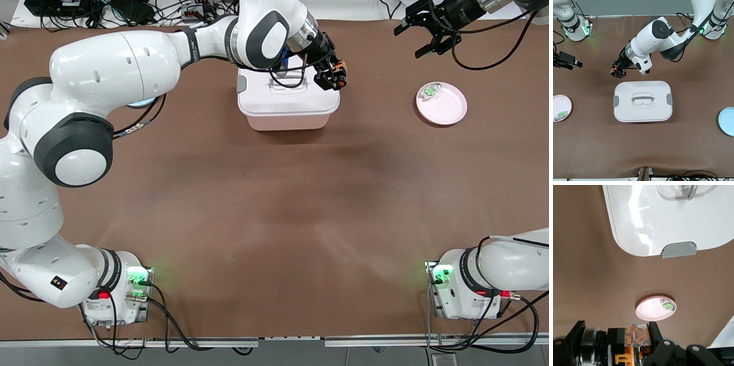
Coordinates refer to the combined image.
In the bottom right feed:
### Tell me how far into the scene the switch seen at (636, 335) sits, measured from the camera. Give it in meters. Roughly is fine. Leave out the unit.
0.13

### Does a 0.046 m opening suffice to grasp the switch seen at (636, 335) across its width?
Yes

